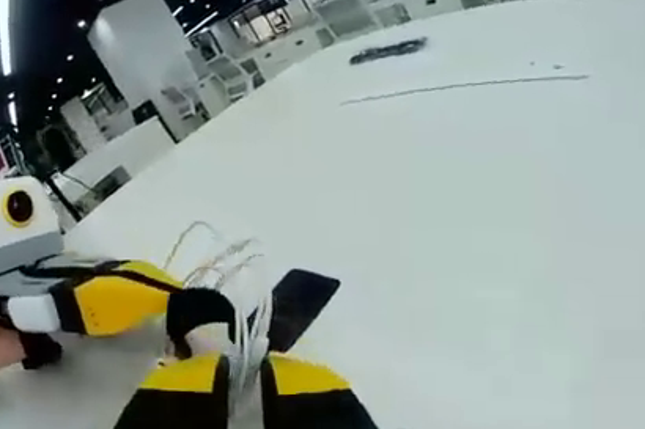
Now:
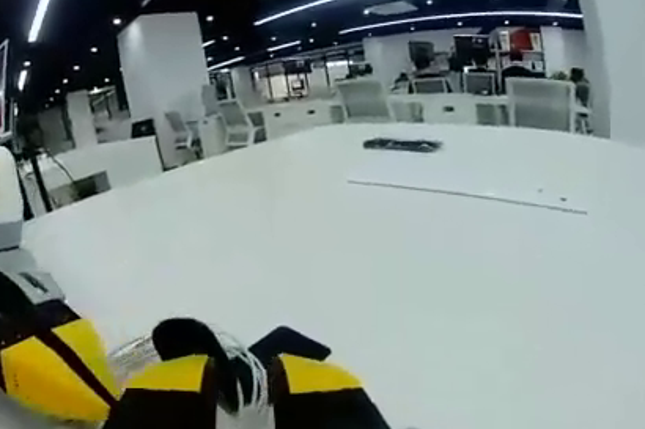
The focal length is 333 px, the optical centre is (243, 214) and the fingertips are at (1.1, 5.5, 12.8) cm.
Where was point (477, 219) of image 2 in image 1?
[473, 108]
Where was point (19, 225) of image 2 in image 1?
[59, 236]
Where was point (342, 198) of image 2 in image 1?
[338, 123]
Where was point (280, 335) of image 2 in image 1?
[292, 278]
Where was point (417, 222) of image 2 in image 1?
[414, 126]
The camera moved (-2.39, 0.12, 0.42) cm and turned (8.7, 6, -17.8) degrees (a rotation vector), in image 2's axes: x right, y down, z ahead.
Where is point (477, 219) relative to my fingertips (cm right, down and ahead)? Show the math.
In image 1: (473, 108)
Lens distortion: too large to triangulate
Depth by eye ≈ 24.0 cm
Right of the camera ≈ 20.5 cm
Down from the camera ≈ 0.4 cm
From the fingertips = (right, down, depth) - fingertips = (20.5, 0.4, 24.0) - (1.1, 5.5, 12.8) = (19.4, -5.1, 11.2) cm
Between the fingers? no
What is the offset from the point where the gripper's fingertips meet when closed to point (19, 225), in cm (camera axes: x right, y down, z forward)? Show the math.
In image 1: (59, 236)
Lens distortion: too large to triangulate
Depth by eye ≈ 16.8 cm
Right of the camera ≈ -13.5 cm
Down from the camera ≈ 0.6 cm
From the fingertips = (right, down, depth) - fingertips = (-13.5, 0.6, 16.8) - (1.1, 5.5, 12.8) = (-14.6, -4.9, 4.0) cm
Between the fingers? no
